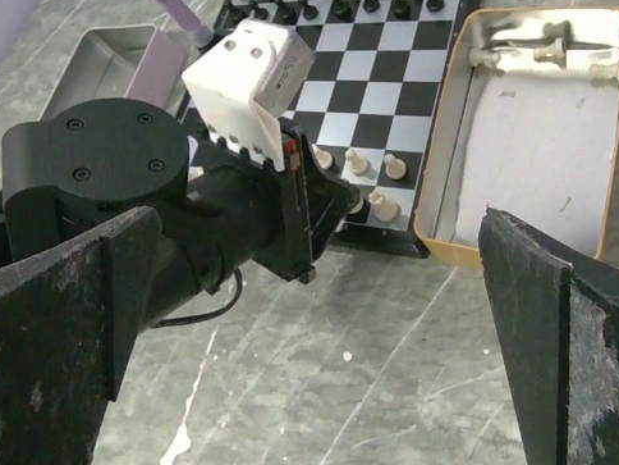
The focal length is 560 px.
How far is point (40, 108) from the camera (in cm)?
68.8
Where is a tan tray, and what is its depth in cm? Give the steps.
Pixel: (546, 105)
Endpoints: (437, 121), (616, 148)
Size in pixels = √((616 - 437)² + (148 - 121)²) = 181 px
Real size ≈ 12.7 cm
Distance = focal length × real size / size in pixels = 560 × 12.7 / 181 = 39.3 cm
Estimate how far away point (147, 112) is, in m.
0.237
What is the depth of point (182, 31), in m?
0.644
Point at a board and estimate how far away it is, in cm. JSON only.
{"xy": [362, 106], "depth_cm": 47.2}
